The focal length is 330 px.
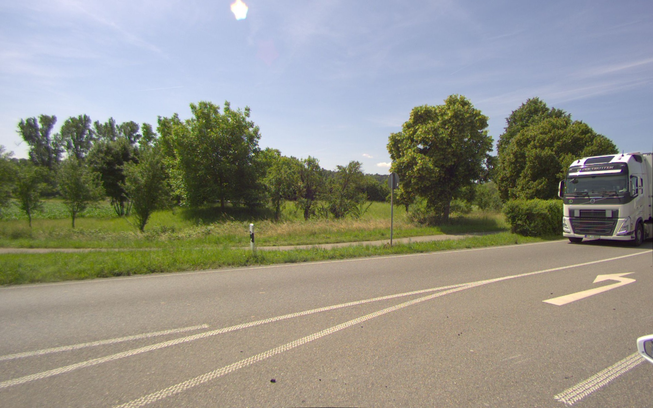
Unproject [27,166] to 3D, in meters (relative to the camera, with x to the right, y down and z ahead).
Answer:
(-17.54, -2.26, 19.44)

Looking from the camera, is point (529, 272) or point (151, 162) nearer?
point (529, 272)

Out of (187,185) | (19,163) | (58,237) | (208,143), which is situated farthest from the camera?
(187,185)

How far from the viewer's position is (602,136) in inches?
1229

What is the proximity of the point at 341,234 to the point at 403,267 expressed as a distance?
8425mm

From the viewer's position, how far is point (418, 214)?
86.6 feet

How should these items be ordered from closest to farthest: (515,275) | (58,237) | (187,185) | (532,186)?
(515,275) → (58,237) → (187,185) → (532,186)

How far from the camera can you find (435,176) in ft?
75.8

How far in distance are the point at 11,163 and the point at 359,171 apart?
22862mm

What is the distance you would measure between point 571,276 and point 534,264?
1364 mm

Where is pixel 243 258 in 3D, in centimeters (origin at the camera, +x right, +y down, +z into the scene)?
(-220, 129, 865)

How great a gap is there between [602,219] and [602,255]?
18.1 ft

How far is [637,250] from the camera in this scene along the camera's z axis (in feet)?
38.3

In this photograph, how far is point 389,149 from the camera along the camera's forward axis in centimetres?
2515

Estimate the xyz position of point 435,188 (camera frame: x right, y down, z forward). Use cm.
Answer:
(724, -114, 2284)

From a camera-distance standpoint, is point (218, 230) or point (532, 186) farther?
point (532, 186)

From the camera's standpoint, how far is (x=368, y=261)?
8.84 meters

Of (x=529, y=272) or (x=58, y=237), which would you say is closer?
(x=529, y=272)

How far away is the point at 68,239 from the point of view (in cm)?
1350

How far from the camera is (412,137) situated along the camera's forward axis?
2463cm

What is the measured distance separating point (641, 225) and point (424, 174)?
10484mm

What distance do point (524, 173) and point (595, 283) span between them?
31.2m

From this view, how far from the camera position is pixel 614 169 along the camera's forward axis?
14.3m
